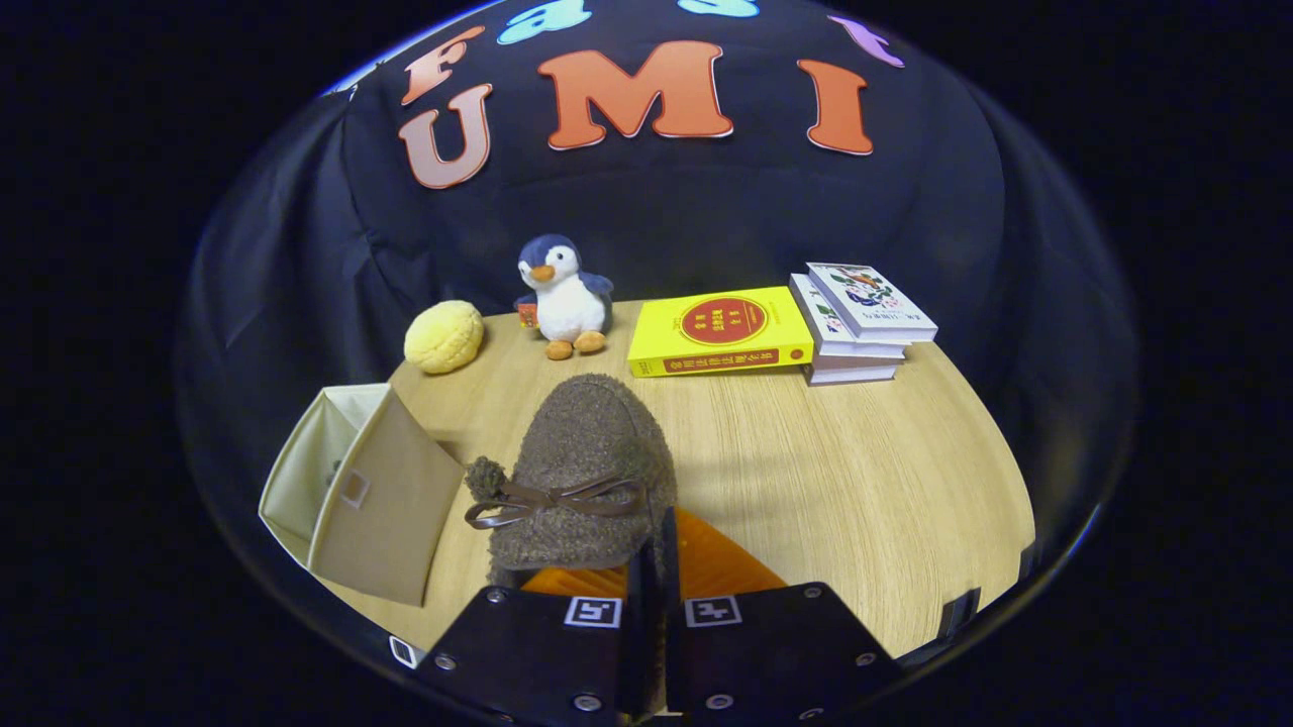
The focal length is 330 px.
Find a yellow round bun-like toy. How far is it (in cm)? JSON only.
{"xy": [443, 335], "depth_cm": 50.2}
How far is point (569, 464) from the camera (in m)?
0.14
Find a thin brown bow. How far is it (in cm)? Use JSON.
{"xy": [551, 500], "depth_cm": 11.9}
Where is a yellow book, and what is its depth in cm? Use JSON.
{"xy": [719, 330], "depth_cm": 47.2}
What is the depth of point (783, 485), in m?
0.33
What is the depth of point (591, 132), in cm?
46.9
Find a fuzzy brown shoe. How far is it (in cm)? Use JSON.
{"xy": [591, 464], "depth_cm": 13.7}
